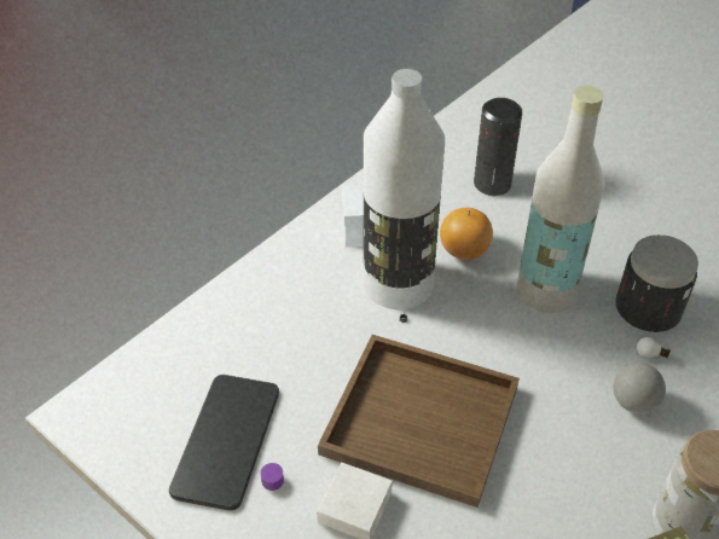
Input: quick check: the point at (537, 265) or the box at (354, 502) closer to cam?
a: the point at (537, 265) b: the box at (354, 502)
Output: b
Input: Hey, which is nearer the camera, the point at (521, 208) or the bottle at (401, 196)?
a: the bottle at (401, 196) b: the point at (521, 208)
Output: a
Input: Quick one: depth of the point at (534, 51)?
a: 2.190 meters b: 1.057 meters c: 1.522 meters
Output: c
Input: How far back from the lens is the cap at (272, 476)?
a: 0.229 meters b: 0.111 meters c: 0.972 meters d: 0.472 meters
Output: c
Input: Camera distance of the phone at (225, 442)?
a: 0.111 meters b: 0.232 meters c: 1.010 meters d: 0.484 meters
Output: c
